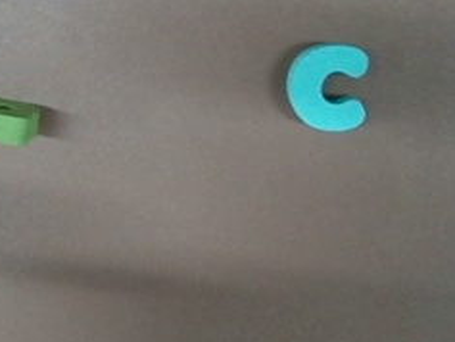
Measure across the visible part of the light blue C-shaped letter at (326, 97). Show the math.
Real size ≈ 2.4 cm
Edges: (324, 129), (330, 45)
Size in the image = sqrt((330 - 324)^2 + (129 - 45)^2) = 84 px
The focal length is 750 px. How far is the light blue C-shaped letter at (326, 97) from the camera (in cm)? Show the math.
Distance = focal length * real size / size in the image = 750 * 2.4 / 84 = 21.4 cm
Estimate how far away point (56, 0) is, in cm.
21.8
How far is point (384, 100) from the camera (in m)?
0.22
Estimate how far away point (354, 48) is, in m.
0.21
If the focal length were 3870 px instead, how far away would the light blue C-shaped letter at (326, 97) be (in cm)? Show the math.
Distance = focal length * real size / size in the image = 3870 * 2.4 / 84 = 110.6 cm
